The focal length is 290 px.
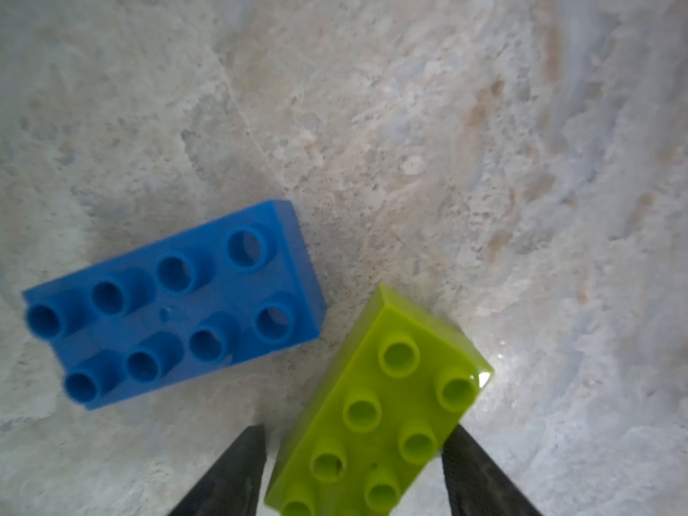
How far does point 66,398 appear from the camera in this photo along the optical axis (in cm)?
9.2

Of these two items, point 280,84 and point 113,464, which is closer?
point 280,84

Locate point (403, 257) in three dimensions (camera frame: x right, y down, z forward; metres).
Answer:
(0.017, 0.000, 0.081)

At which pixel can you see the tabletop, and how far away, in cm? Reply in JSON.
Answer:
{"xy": [534, 179], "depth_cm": 7.6}

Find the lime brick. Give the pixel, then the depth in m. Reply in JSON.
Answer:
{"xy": [378, 411], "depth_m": 0.065}

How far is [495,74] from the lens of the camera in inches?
2.85

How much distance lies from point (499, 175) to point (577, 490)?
0.103 m

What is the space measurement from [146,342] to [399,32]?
0.090 meters

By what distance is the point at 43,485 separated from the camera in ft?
0.323

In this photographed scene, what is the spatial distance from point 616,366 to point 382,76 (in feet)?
0.345

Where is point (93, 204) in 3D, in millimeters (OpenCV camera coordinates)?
(-67, -13, 81)

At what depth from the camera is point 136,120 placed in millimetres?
77

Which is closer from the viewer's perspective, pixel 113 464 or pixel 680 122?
pixel 680 122

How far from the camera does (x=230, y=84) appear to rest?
7.5cm

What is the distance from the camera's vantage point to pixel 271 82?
0.245ft

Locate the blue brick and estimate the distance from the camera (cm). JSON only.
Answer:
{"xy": [177, 303], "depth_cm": 6.6}

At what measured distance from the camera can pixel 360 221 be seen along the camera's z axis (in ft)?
0.261

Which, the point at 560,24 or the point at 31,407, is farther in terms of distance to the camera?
the point at 31,407

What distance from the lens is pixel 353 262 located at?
81mm

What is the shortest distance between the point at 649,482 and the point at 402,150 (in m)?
0.132
